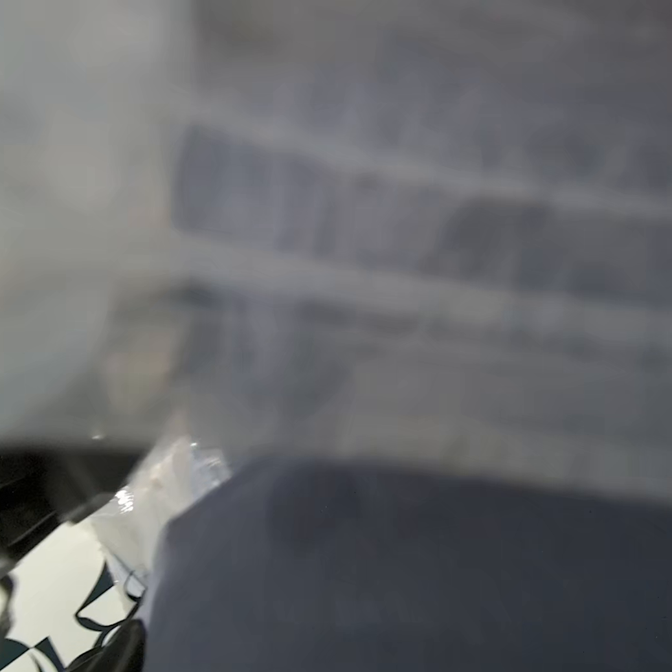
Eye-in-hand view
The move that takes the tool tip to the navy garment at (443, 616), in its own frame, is 32 millimeters to the right, 11 millimeters up and 3 millimeters back.
